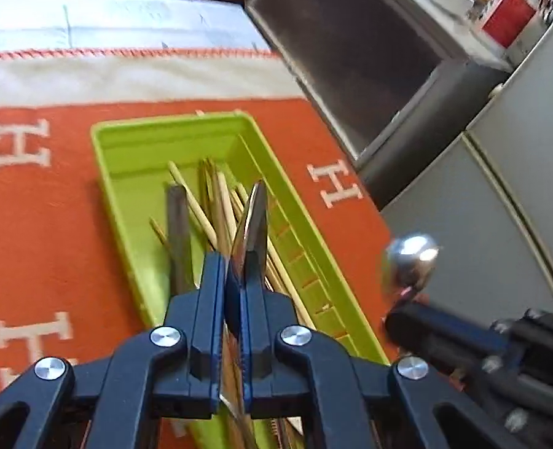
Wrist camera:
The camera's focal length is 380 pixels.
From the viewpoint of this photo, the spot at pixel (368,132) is 0.721 m away.
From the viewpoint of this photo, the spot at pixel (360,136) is 0.738 m away.
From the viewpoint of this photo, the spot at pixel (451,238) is 0.625 m away.
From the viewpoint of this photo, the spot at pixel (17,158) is 0.216 m away.
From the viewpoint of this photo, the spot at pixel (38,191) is 0.215 m away.
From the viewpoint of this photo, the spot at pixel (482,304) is 0.586 m away.
